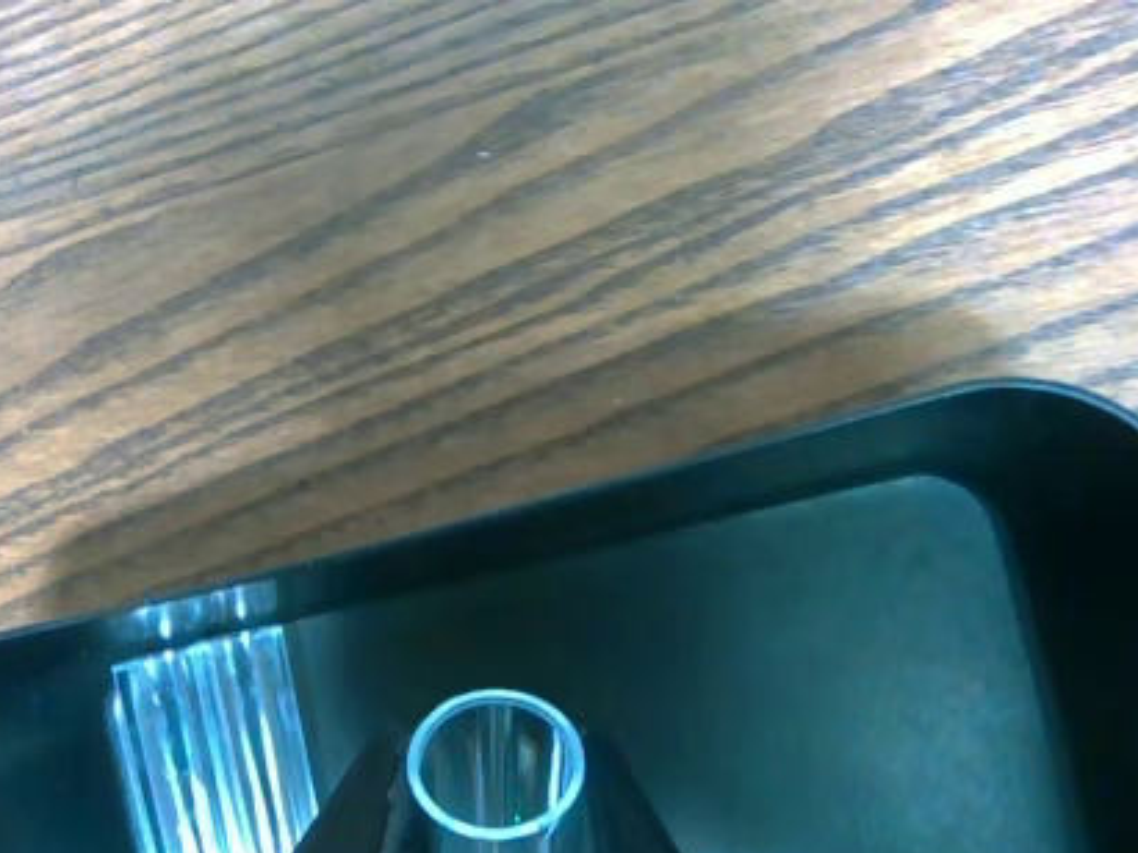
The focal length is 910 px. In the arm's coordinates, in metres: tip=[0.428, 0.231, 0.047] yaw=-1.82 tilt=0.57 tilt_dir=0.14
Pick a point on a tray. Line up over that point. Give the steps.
Tray: pixel (1122, 594)
Spot straight below the gripper: (583, 691)
Error right in the picture ≈ 0.075 m
Error up in the picture ≈ 0.021 m
Picture right, in the arm's axes = (cos(yaw), sin(yaw)) = (cos(-1.82), sin(-1.82)) = (-0.247, -0.969)
Picture up, in the arm's axes = (-sin(yaw), cos(yaw)) = (0.969, -0.247)
Move = error right × picture right + error up × picture up = 0.075 × (-0.247, -0.969) + 0.021 × (0.969, -0.247) = (0.002, -0.078) m
Goal = tip + move = (0.428, 0.231) + (0.002, -0.078) = (0.430, 0.153) m
Distance to move = √(0.002² + (-0.078)²) = 0.078 m
Lined up before the move (within 0.02 m)? 0.078 ≥ 0.02, so no
